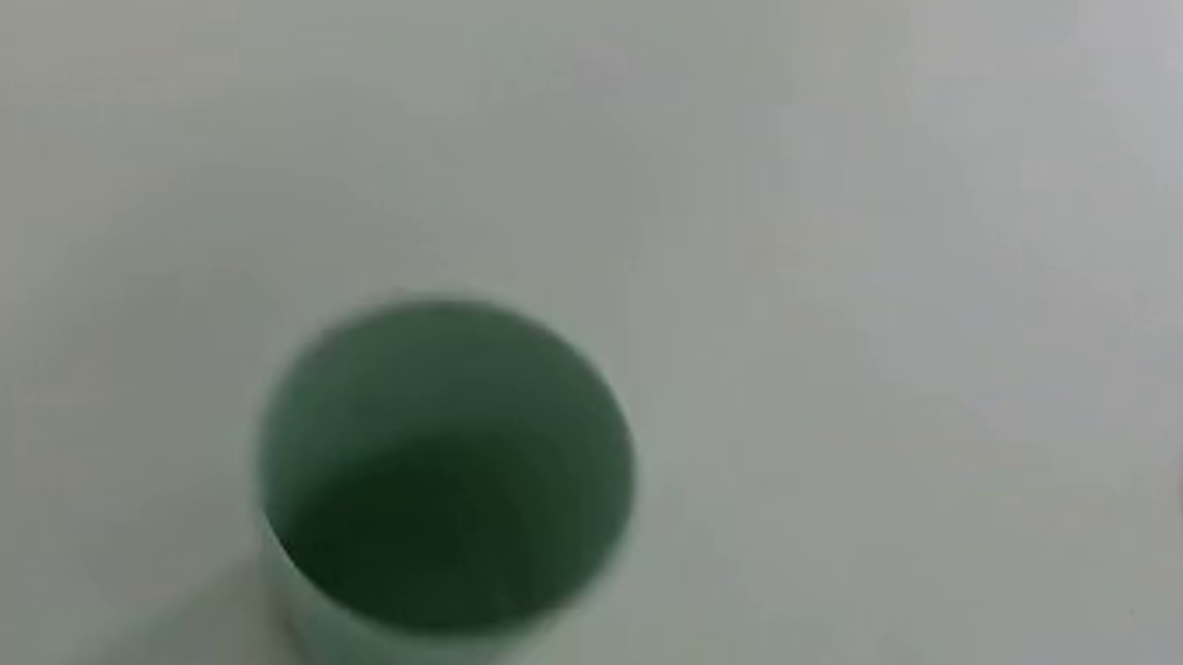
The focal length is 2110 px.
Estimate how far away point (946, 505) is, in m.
0.54
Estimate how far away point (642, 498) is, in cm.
53.4
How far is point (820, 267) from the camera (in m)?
0.56
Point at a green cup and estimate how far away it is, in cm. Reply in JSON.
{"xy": [446, 470], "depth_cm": 48.3}
